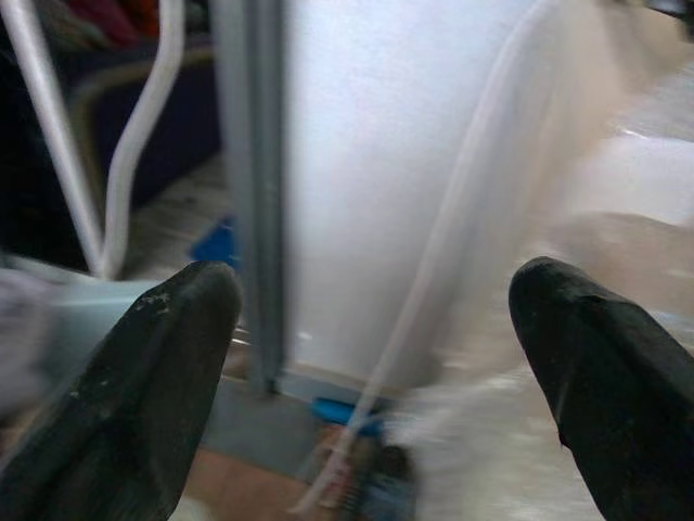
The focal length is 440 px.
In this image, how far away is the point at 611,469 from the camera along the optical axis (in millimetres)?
68

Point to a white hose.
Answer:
[142, 131]

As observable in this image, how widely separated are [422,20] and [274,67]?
0.657 ft

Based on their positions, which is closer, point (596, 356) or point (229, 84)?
point (596, 356)

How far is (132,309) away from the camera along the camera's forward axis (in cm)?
7.3

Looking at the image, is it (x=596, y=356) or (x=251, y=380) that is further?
(x=251, y=380)

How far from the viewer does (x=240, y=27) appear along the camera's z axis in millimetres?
550

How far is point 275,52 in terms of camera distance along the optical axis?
0.579 meters

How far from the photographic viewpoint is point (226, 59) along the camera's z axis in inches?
22.81

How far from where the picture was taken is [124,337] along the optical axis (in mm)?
66

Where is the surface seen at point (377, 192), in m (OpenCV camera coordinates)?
(0.041, -0.103, 0.674)

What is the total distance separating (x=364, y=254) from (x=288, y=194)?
16.0 cm

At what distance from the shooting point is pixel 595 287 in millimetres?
81

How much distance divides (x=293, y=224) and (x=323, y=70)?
0.854 feet

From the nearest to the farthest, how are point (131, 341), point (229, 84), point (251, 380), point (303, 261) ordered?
point (131, 341) < point (229, 84) < point (303, 261) < point (251, 380)

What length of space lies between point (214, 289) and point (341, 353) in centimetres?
81.9

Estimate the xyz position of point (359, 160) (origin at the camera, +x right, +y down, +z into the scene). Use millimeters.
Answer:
(12, -149, 655)

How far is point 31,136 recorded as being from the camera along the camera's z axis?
916 mm
